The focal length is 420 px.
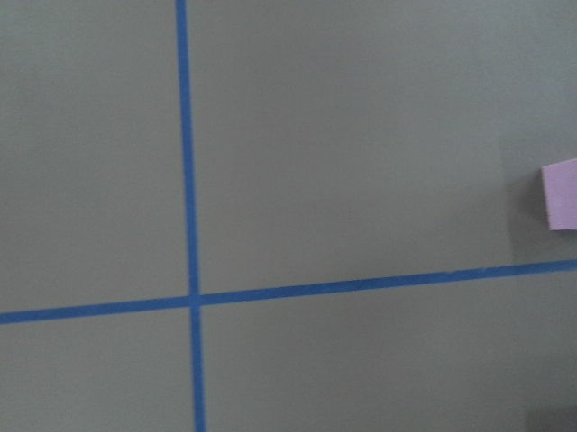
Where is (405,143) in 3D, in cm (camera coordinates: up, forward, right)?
(7.1, 39.4, 10.9)

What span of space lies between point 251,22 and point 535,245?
340mm

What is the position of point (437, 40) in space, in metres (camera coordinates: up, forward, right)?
(0.171, 0.401, 0.142)

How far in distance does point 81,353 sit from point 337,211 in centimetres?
26.4

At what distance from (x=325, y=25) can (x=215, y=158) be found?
165mm

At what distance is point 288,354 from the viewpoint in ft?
1.250

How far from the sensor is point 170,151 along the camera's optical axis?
0.387 metres

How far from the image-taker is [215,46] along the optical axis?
0.394 m

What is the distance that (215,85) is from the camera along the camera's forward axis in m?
0.392

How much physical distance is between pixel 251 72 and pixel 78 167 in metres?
0.181

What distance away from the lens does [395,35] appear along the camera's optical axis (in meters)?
0.400

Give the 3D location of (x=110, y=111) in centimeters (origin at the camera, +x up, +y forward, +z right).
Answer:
(9.9, 38.7, -16.5)

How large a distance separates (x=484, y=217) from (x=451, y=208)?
3.3cm

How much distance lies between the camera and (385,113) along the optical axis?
39.5 cm

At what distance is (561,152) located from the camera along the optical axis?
39.9 cm

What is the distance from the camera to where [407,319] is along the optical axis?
1.266ft

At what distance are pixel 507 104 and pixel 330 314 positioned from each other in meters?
0.261

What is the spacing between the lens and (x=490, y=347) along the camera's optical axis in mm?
387
